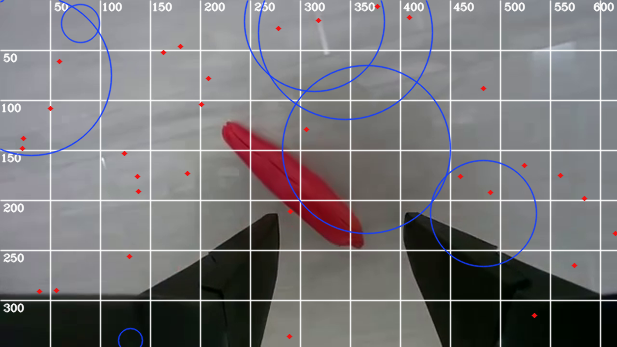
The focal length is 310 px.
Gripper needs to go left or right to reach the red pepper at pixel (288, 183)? left
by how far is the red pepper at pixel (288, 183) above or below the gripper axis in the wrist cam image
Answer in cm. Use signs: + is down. -1.8
